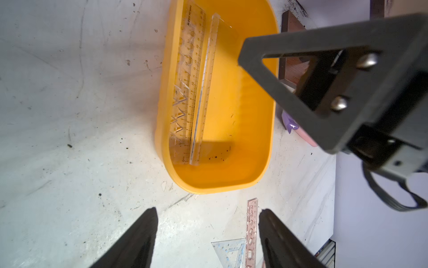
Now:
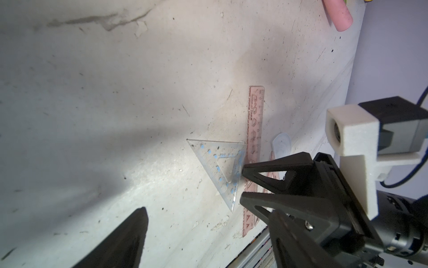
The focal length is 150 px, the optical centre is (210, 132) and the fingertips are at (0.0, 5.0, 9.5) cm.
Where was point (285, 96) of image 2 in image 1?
[274, 198]
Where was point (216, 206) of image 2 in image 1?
out of view
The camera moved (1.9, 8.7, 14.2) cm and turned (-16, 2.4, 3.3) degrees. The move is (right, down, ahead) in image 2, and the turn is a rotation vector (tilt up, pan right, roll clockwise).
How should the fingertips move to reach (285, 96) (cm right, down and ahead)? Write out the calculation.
Match in image 1: (274, 198)
Lens distortion: small, but non-square pixels can throw off triangulation
Estimated depth ≈ 24.1 cm
Right of the camera ≈ 12.0 cm
Down from the camera ≈ -5.4 cm
Offset = (right, down, depth) - fingertips = (12.0, -5.4, 24.1) - (0.0, 5.0, 9.5) = (12.0, -10.4, 14.6) cm
Is that point where the fingertips would close? no
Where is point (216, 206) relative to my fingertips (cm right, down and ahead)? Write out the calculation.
Match in image 1: out of view, so can't triangulate
Estimated depth ≈ 18.0 cm
Right of the camera ≈ 0.7 cm
Down from the camera ≈ 8.3 cm
Offset = (right, down, depth) - fingertips = (0.7, 8.3, 18.0) - (0.0, 5.0, 9.5) = (0.7, 3.3, 8.5) cm
Is that point where the fingertips would close? no
